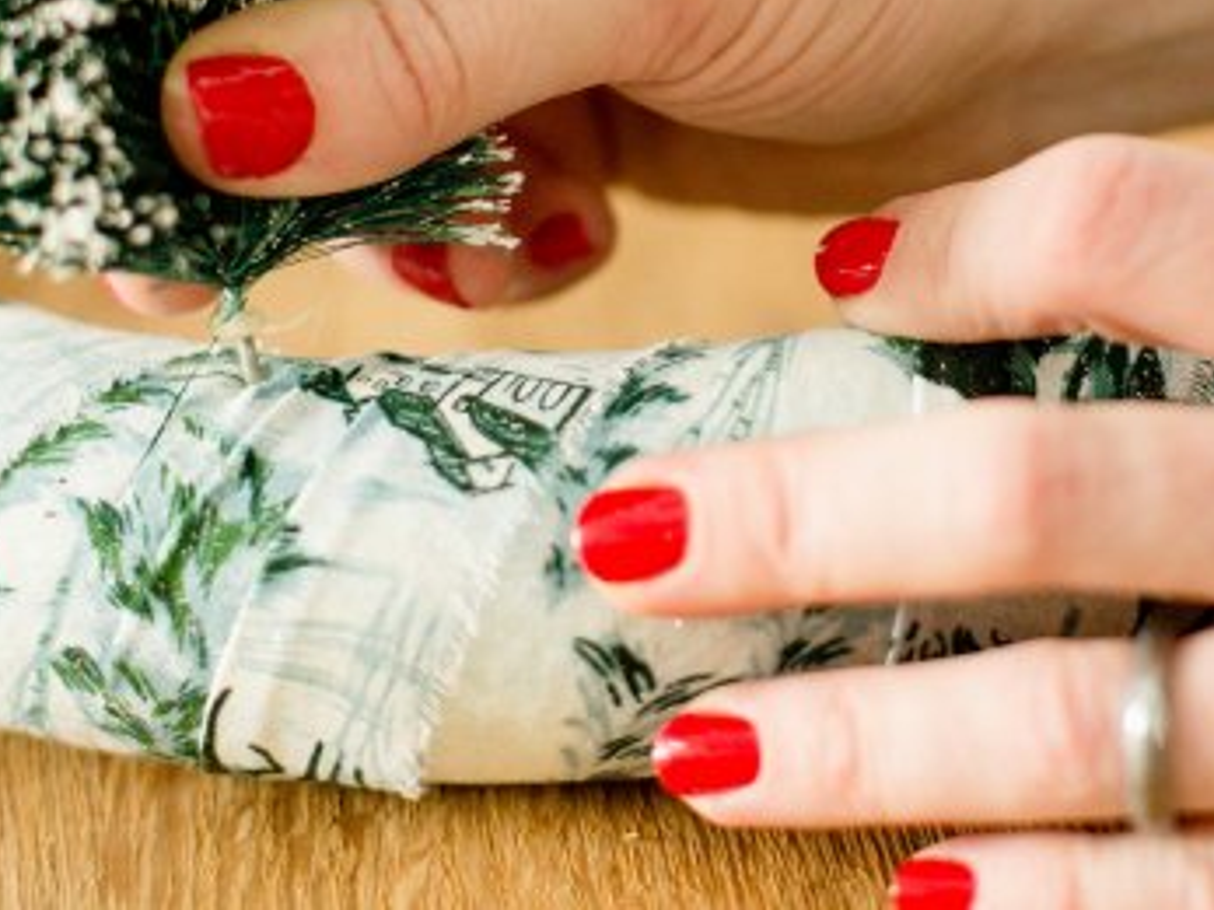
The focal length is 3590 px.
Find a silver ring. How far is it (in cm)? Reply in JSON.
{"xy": [1149, 726], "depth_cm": 32.0}
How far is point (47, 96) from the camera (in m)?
0.324
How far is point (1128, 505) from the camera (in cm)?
31.8
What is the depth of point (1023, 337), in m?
0.354
